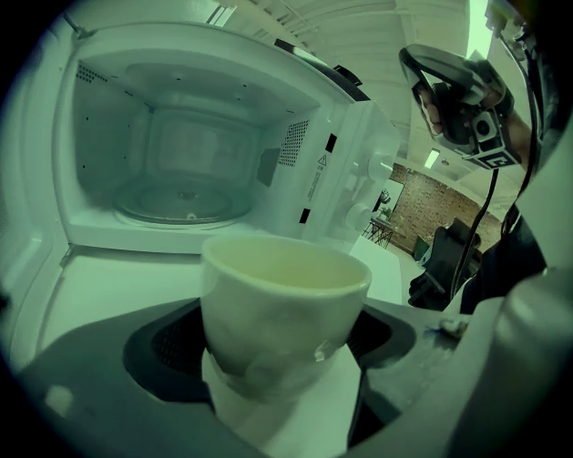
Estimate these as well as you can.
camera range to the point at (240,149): 0.33 m.
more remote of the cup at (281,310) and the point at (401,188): The point at (401,188).
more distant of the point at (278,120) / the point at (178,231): The point at (278,120).
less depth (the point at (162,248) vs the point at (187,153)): The point at (162,248).
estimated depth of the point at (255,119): 0.28 m.
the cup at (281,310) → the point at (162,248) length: 0.17 m.
